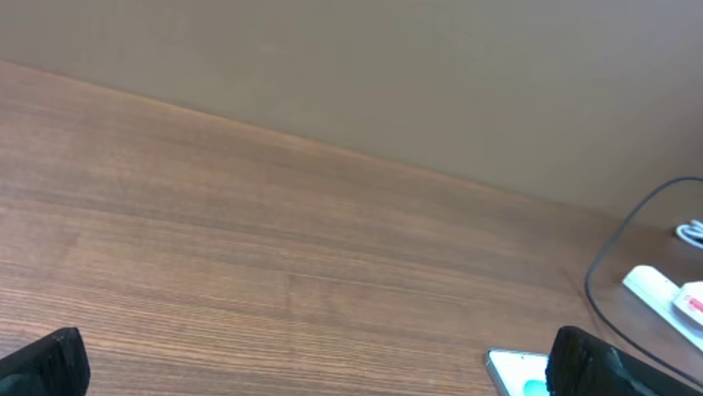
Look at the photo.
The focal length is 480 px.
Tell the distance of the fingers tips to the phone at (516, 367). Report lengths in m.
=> 0.336 metres
